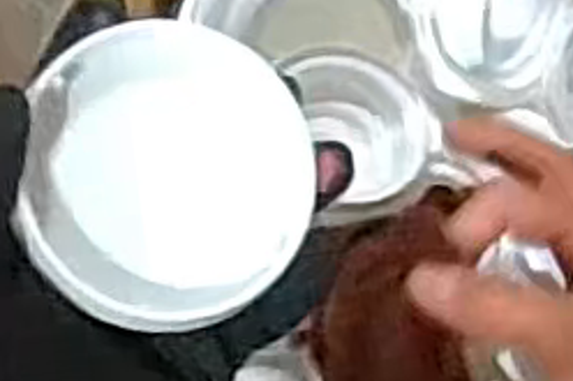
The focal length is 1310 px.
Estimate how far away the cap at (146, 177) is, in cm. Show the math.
Edges: (159, 18), (159, 336)
Physical size: about 9.5 cm
Apparent size = 336 - 18 = 318 px
Distance from the camera = focal length * physical size / apparent size = 1310 * 9.5 / 318 = 39.1 cm
